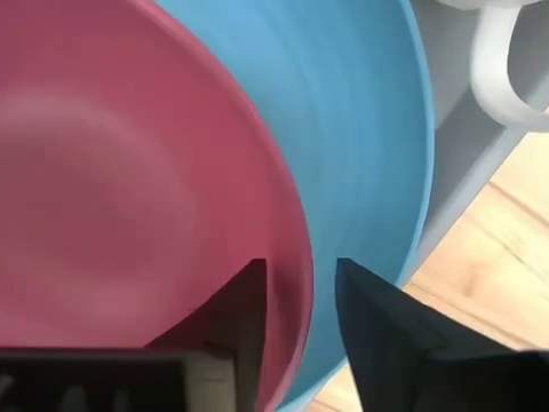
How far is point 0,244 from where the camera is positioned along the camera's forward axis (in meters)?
0.138

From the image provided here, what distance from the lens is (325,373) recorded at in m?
0.158

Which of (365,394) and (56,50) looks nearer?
(365,394)

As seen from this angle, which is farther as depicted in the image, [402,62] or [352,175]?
[352,175]

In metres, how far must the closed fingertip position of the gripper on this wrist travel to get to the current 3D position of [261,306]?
0.030

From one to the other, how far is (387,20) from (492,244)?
0.407 ft

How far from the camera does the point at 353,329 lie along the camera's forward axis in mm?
88

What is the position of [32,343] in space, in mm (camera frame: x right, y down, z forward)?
(-92, 52, 138)

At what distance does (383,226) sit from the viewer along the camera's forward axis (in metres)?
0.151

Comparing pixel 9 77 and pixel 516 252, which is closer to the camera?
pixel 9 77

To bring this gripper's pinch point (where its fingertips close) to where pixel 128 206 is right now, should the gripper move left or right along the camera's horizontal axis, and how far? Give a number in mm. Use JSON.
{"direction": "left", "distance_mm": 63}

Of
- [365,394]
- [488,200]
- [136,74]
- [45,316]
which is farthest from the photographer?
[488,200]

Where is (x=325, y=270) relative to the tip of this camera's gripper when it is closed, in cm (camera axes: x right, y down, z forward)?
(1.5, 1.0, 6.0)

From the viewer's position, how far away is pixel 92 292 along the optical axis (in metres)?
0.144

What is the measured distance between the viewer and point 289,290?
4.10 inches

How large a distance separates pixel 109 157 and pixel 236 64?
62 millimetres

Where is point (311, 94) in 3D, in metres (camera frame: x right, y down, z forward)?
(0.015, -0.046, 0.153)

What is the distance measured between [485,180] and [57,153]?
0.168 metres

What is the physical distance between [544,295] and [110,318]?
0.215 metres

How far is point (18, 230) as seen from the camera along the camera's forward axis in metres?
0.138

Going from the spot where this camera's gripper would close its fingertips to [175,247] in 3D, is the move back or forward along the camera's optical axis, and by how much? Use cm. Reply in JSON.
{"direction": "forward", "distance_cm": 3.0}

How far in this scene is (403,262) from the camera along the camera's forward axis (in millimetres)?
145

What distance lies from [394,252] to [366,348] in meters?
0.073

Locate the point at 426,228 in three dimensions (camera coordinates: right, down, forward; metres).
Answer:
(0.065, 0.010, 0.161)

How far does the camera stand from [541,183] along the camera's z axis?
0.177 metres

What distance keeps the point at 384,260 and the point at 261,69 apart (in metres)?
0.092

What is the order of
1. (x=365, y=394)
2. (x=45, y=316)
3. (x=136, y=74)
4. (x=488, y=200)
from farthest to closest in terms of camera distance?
(x=488, y=200) > (x=45, y=316) > (x=136, y=74) > (x=365, y=394)
